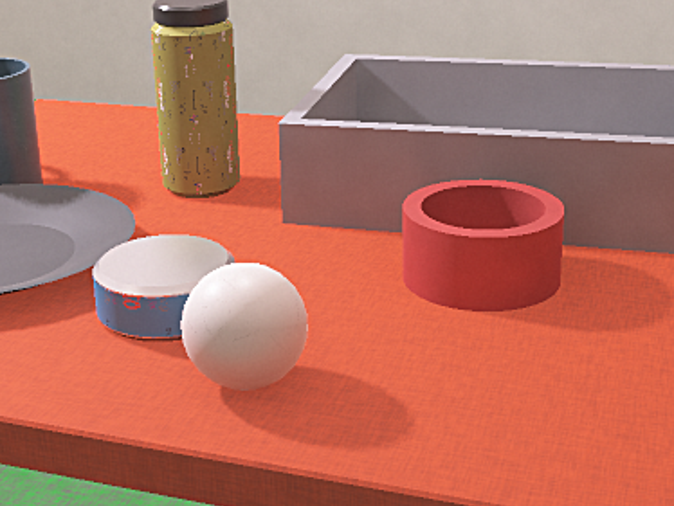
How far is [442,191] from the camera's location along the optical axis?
764 millimetres

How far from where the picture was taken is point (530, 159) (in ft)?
2.564

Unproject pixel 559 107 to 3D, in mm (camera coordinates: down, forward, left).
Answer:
(-117, 954, -178)

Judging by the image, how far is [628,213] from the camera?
780 millimetres

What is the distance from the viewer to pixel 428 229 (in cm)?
70.6

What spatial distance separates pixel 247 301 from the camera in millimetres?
592

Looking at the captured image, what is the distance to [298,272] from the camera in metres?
0.765

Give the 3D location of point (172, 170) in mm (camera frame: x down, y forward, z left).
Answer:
(-63, 885, 125)

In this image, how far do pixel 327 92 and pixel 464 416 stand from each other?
0.360 m

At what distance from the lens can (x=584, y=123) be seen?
3.131 feet

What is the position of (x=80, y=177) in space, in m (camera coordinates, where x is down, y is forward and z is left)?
(-0.061, 0.943, 0.208)

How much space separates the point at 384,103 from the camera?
98.7 cm

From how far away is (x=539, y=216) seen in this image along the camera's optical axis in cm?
74.8
